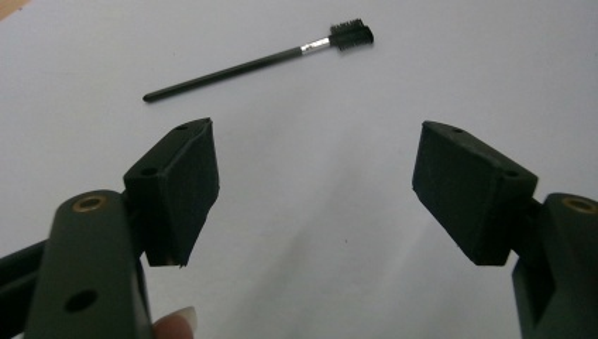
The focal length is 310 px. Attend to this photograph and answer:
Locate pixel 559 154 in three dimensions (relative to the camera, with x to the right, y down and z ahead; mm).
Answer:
(136, -8, 159)

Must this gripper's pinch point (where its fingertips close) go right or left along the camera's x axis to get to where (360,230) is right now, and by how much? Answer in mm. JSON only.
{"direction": "right", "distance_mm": 27}

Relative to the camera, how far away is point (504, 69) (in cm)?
18.3

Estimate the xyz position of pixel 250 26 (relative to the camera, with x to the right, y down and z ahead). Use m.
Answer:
(-0.037, -0.108, 0.229)

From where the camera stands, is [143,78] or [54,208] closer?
[54,208]

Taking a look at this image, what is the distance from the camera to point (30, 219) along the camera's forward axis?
0.615 ft

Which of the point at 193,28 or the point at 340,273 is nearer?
the point at 340,273

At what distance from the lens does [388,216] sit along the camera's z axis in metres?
0.157

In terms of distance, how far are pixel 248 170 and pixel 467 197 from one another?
0.398 feet

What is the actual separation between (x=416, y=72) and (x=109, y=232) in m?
0.185

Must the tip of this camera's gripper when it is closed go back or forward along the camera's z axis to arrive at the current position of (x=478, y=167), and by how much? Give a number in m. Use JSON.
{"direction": "back", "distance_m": 0.026}

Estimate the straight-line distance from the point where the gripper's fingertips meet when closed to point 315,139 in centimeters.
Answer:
7.5

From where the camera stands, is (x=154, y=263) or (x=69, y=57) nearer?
(x=154, y=263)

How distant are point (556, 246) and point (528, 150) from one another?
0.403ft

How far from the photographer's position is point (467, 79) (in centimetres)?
18.4

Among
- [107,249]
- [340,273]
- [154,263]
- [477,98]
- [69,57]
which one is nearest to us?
[107,249]

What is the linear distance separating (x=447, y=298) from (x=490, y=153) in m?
0.085

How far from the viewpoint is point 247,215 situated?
168 millimetres

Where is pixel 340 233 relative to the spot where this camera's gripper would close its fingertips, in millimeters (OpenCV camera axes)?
(17, 37, 50)

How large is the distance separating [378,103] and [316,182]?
6.3 centimetres

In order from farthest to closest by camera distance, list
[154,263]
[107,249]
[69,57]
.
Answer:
[69,57] → [154,263] → [107,249]

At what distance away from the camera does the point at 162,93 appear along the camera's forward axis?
0.211 metres

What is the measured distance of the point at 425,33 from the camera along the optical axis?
0.203m

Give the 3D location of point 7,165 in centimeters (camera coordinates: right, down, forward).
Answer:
(-19.9, -0.3, 20.7)

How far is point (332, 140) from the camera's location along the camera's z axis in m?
0.180

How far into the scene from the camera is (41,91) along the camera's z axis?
0.233 m

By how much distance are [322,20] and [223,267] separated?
179 millimetres
